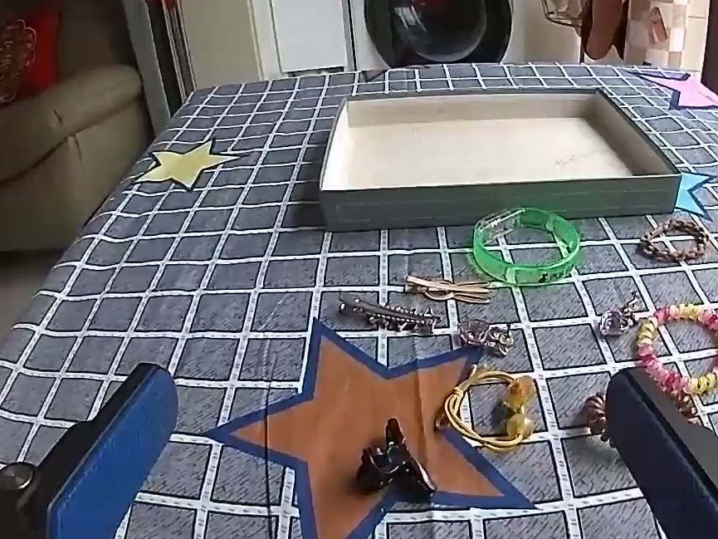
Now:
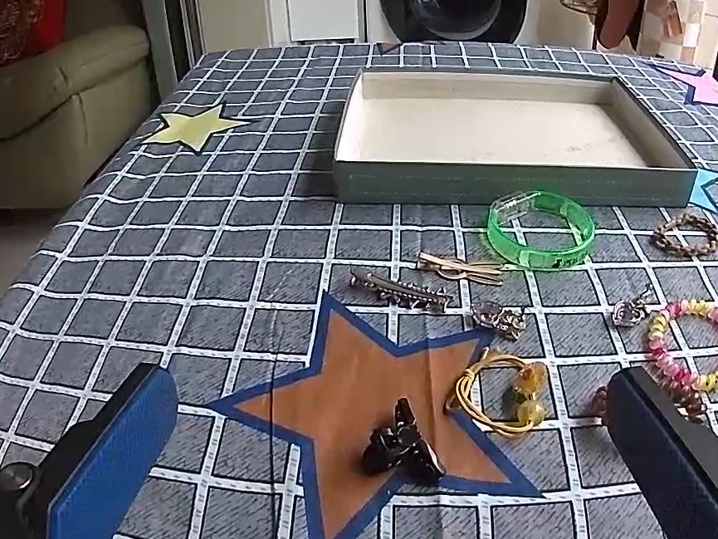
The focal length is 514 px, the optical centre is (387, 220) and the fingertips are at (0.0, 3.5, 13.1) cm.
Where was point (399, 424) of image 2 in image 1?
[389, 444]
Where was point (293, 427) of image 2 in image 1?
[287, 451]
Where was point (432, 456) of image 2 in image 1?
[423, 473]
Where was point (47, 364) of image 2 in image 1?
[50, 400]
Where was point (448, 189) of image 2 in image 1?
[434, 212]
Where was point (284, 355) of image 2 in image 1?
[277, 382]
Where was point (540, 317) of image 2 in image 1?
[528, 332]
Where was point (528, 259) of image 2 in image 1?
[514, 276]
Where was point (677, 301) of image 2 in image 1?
[666, 306]
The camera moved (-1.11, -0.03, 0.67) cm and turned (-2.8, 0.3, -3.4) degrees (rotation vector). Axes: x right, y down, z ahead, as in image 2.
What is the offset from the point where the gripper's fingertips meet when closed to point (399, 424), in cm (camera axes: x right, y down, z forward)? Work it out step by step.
Match in image 1: (389, 444)
Lens distortion: significant, but it mostly cancels in the depth
With the camera's turn undone = (389, 444) rotated by (2.8, -0.3, 3.4) degrees = (374, 414)
Shift in x = 374 - 399 = -25 px
Pixels from centre = 374 - 387 = -13 px
Depth = (focal length · move right - pixels from centre · move ahead) / shift = (514 · (-1.11) - (-13) · 0.67) / (-25) = (-570.54 - (-8.71)) / (-25) = -561.83 / (-25) = 22.5 cm
Right of the camera ≈ 0.5 cm
Down from the camera ≈ 9.5 cm
Offset = (right, down, depth) - fingertips = (0.5, 9.5, 22.5) - (0.0, 3.5, 13.1) = (0.5, 6.0, 9.4) cm
Between the fingers? no
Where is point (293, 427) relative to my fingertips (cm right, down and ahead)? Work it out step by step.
Match in image 1: (287, 451)
Lens distortion: too large to triangulate
Depth by eye ≈ 23.0 cm
Right of the camera ≈ -4.5 cm
Down from the camera ≈ 9.9 cm
Offset = (right, down, depth) - fingertips = (-4.5, 9.9, 23.0) - (0.0, 3.5, 13.1) = (-4.5, 6.4, 9.9) cm
Between the fingers? no
